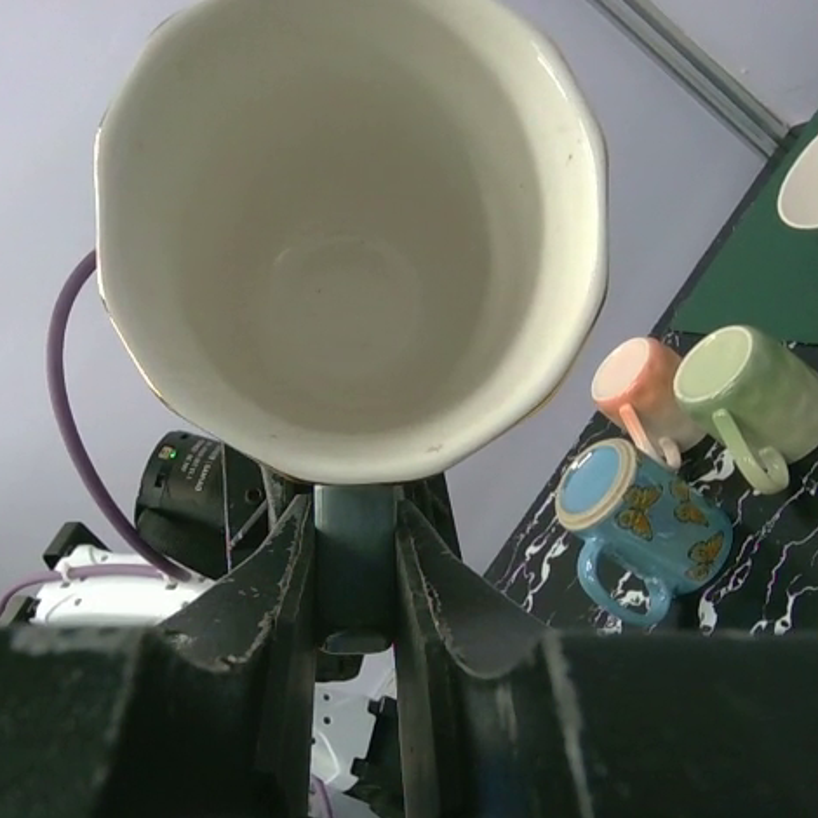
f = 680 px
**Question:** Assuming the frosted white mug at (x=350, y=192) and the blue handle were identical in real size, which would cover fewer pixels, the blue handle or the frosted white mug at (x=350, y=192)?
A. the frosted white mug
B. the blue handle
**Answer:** B

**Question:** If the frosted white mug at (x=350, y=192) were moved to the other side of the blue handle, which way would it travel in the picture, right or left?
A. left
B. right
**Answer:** B

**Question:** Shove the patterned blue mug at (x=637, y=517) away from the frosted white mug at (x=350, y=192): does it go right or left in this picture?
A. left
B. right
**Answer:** B

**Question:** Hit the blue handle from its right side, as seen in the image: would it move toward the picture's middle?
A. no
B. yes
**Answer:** B

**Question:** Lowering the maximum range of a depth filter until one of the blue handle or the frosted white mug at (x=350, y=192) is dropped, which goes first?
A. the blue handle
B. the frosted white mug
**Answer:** A

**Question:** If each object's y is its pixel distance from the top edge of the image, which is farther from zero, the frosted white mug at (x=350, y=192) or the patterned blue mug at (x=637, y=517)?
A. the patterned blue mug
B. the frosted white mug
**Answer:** A

